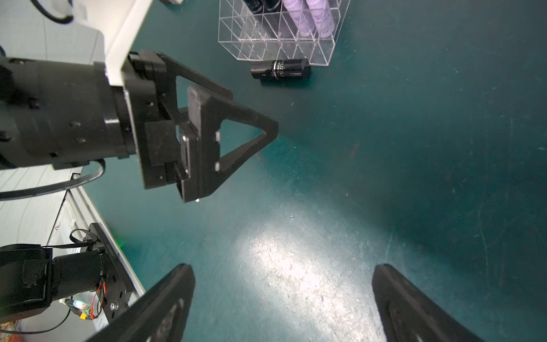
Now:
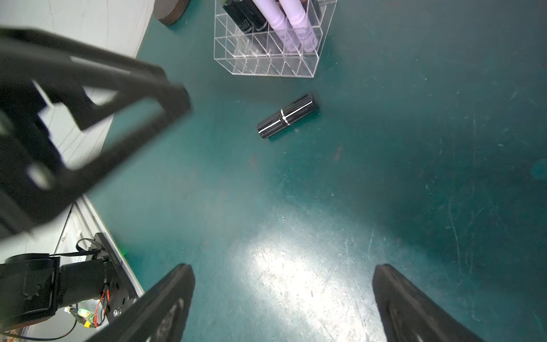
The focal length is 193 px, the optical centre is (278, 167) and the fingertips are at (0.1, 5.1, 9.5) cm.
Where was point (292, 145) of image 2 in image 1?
[303, 140]
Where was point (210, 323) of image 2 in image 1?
[212, 321]
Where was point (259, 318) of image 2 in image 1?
[265, 320]
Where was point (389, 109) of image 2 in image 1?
[413, 104]
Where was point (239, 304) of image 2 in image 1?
[243, 305]
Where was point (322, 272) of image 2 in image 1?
[334, 276]
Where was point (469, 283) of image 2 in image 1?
[498, 297]
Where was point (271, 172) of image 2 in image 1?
[280, 168]
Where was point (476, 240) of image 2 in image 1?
[508, 251]
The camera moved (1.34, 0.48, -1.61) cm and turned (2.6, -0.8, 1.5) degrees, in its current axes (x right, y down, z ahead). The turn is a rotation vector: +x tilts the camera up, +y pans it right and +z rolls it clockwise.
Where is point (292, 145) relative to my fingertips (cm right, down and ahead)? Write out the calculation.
Same point in image 1: (303, 140)
Lens distortion: small
Corrected for the turn = (303, 140) rotated by (-2.6, 0.8, -1.5) degrees = (305, 148)
Disparity in x = 305 - 292 = 13 px
Pixels from centre = 305 - 278 = 27 px
Depth = (focal length * move right - pixels from centre * move ahead) / disparity = (193 * 1.34 - 27 * (-1.61)) / 13 = (258.62 - (-43.47)) / 13 = 302.09 / 13 = 23.2 cm
Right of the camera ~ 1.7 cm
Down from the camera ~ -2.4 cm
From the fingertips = (right, down, depth) - fingertips = (1.7, -2.4, 23.2) - (0.1, 5.1, 9.5) = (1.6, -7.5, 13.7) cm
Would closing now pinch that exact spot? no
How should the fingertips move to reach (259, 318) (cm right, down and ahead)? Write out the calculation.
Same point in image 1: (265, 320)
Lens distortion: small
Corrected for the turn = (265, 320) rotated by (-2.6, 0.8, -1.5) degrees = (272, 335)
Disparity in y = 335 - 318 = 17 px
Pixels from centre = 335 - 167 = 168 px
Depth = (focal length * move down - pixels from centre * move ahead) / disparity = (193 * 0.48 - 168 * (-1.61)) / 17 = (92.64 - (-270.48)) / 17 = 363.12 / 17 = 21.4 cm
Right of the camera ~ -2.1 cm
Down from the camera ~ 15.8 cm
From the fingertips = (right, down, depth) - fingertips = (-2.1, 15.8, 21.4) - (0.1, 5.1, 9.5) = (-2.2, 10.7, 11.9) cm
Would closing now pinch that exact spot? no
